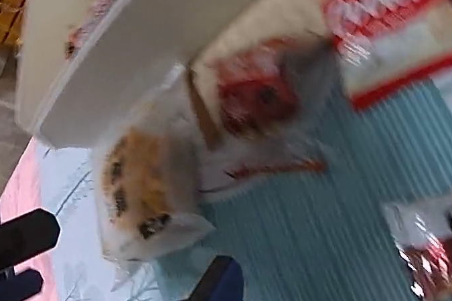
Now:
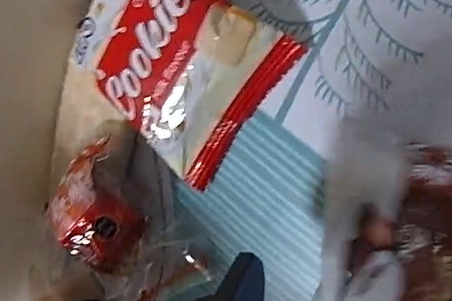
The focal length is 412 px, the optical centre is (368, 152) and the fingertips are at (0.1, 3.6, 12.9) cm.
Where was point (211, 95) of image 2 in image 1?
[412, 53]
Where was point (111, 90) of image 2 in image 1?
[337, 9]
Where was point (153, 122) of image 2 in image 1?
[360, 47]
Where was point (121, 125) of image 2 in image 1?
[317, 37]
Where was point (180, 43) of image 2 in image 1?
[413, 9]
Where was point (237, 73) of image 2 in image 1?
[437, 50]
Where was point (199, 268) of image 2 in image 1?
[312, 170]
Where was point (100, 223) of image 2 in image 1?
[267, 89]
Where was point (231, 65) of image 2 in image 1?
[437, 43]
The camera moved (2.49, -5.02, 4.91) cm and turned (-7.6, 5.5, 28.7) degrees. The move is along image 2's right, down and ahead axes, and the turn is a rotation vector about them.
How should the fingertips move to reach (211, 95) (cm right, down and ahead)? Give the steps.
Match in image 1: (412, 53)
Lens distortion: large, but it has little effect on this depth
Corrected for the turn = (412, 53) rotated by (7.6, -5.5, -28.7) degrees = (306, -5)
Shift in y = -5 - 95 = -100 px
Pixels from centre = -5 - 152 = -157 px
Depth = (focal length × move down - pixels from centre × move ahead) / shift = (412 × (-5.02) - (-157) × 4.91) / (-100) = (-2068.24 - (-770.87)) / (-100) = -1297.37 / (-100) = 13.0 cm
Right of the camera ≈ -5.3 cm
Down from the camera ≈ -1.9 cm
From the fingertips = (right, down, depth) - fingertips = (-5.3, -1.9, 13.0) - (0.1, 3.6, 12.9) = (-5.4, -5.5, 0.1) cm
Between the fingers? no
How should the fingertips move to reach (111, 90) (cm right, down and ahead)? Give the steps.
Match in image 1: (337, 9)
Lens distortion: large, but it has little effect on this depth
Corrected for the turn = (337, 9) rotated by (7.6, -5.5, -28.7) degrees = (211, -11)
Shift in y = -11 - 90 = -101 px
Pixels from centre = -11 - 152 = -163 px
Depth = (focal length × move down - pixels from centre × move ahead) / shift = (412 × (-5.02) - (-163) × 4.91) / (-101) = (-2068.24 - (-800.33)) / (-101) = -1267.91 / (-101) = 12.6 cm
Right of the camera ≈ -9.3 cm
Down from the camera ≈ -2.2 cm
From the fingertips = (right, down, depth) - fingertips = (-9.3, -2.2, 12.6) - (0.1, 3.6, 12.9) = (-9.4, -5.8, -0.3) cm
Between the fingers? no
